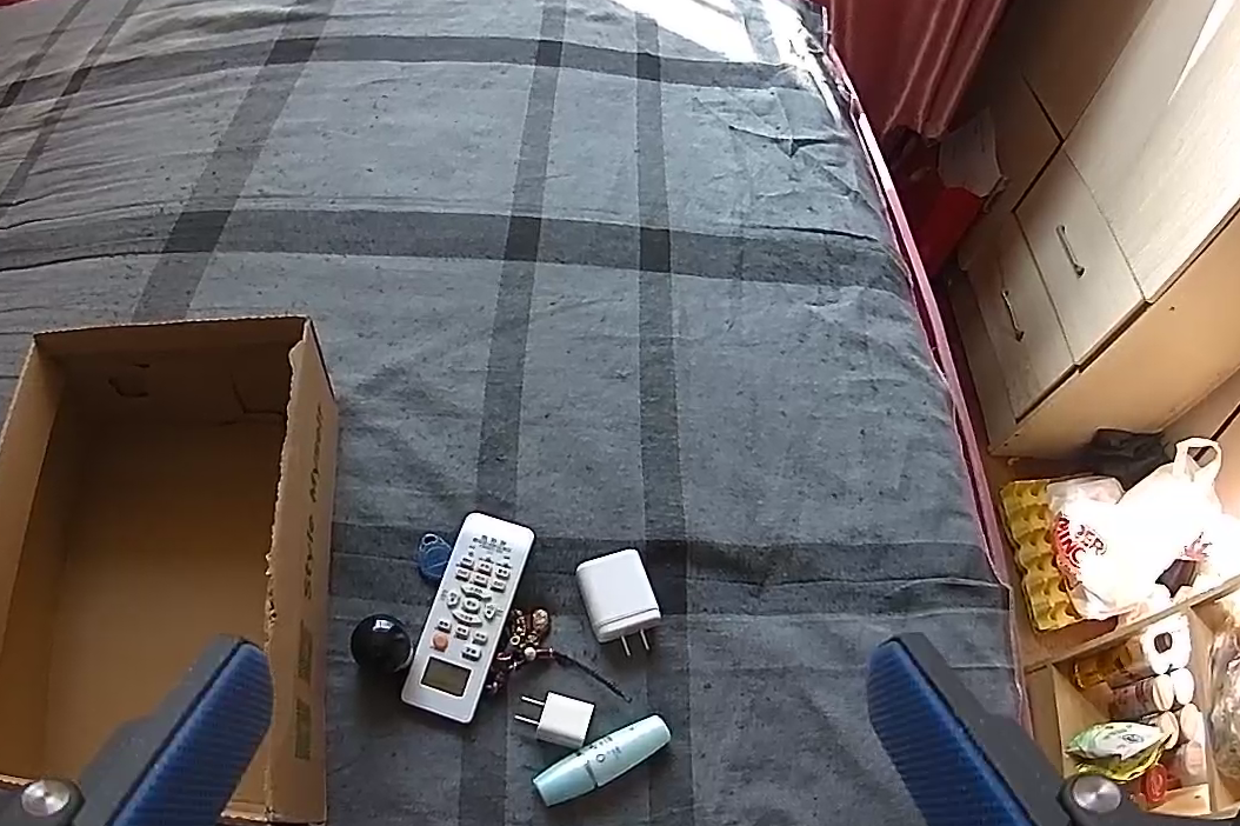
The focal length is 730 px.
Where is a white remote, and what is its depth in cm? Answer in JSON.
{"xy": [468, 615], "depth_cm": 44.5}
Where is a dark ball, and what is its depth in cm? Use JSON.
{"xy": [384, 643], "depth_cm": 41.2}
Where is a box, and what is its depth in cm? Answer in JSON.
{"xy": [161, 478], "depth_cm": 47.8}
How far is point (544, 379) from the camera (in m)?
0.553
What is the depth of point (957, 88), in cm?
112.5
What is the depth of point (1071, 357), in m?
1.035
